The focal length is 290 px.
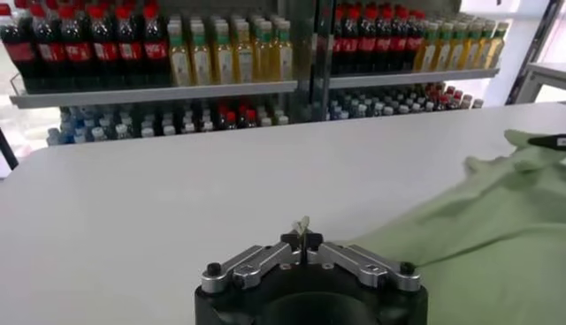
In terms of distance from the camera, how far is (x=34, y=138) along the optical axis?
1.372 metres

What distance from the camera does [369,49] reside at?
1109 millimetres

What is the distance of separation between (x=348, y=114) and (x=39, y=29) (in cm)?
108.4

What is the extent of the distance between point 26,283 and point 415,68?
1.354 metres

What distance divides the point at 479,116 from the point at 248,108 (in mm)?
766

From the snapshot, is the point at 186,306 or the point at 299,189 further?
the point at 299,189

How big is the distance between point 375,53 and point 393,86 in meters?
0.397

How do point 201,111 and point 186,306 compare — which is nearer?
point 186,306

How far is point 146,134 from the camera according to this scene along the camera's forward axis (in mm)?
1015

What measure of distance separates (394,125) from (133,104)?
987 millimetres

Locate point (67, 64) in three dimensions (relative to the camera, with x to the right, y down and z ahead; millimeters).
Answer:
(-638, -303, 855)

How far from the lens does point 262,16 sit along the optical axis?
107.5 centimetres

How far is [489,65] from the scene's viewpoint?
1303 mm

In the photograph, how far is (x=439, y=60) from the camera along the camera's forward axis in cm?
122.1

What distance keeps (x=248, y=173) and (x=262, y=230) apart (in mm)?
115

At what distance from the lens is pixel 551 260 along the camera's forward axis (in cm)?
29.6

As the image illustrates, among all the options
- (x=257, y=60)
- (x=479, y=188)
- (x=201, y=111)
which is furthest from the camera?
(x=201, y=111)

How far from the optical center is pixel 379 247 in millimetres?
305

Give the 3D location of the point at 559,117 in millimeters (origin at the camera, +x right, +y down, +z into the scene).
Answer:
(639, -116, 669)

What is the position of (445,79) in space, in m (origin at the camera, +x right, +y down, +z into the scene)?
(0.698, -0.379, 1.247)

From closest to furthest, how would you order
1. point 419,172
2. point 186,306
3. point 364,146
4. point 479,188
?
point 186,306 < point 479,188 < point 419,172 < point 364,146

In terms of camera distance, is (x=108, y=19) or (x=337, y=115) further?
(x=337, y=115)

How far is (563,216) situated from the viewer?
13.70 inches
